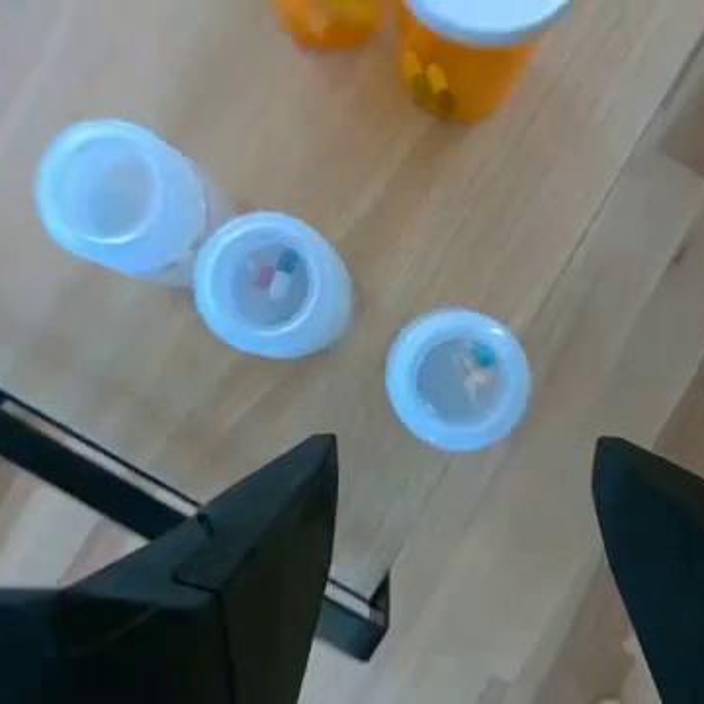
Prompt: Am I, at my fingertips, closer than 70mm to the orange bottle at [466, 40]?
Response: No

